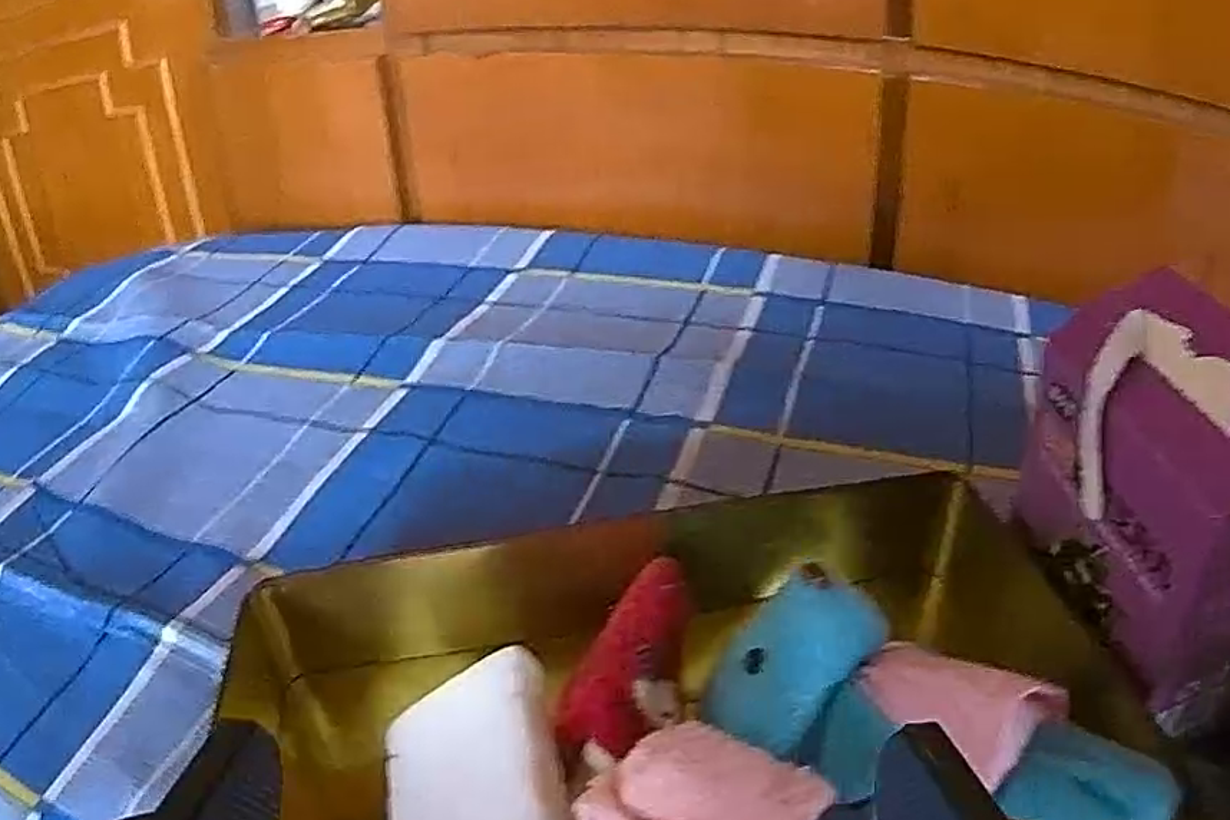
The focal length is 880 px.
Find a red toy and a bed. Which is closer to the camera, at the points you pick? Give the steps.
Red toy: at (625, 655), depth ~ 28.4 cm
Bed: at (296, 403), depth ~ 50.8 cm
Compare the depths: 28.4 < 50.8
Answer: red toy
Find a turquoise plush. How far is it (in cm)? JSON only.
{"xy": [793, 660], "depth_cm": 25.1}
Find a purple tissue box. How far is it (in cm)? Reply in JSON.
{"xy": [1173, 473], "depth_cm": 21.3}
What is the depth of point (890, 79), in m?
0.525
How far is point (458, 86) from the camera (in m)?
0.642
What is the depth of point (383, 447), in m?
0.463
